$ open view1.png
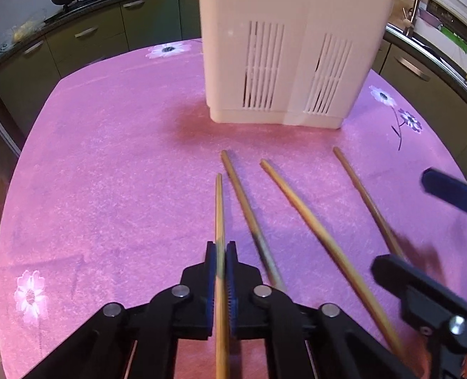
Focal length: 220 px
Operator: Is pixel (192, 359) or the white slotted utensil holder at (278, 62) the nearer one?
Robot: pixel (192, 359)
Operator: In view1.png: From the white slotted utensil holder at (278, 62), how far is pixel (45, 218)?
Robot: 22.0 cm
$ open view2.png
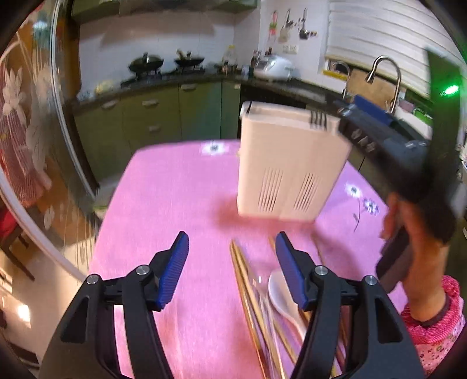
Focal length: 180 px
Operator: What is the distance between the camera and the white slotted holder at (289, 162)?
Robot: 20.4 cm
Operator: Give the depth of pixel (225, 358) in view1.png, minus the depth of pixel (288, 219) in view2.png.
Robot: -18.3 cm
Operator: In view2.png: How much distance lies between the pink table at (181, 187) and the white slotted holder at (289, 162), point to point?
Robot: 20.2 cm
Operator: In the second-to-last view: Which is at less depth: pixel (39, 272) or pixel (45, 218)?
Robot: pixel (39, 272)
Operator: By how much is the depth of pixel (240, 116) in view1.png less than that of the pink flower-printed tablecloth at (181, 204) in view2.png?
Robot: 10.7 cm
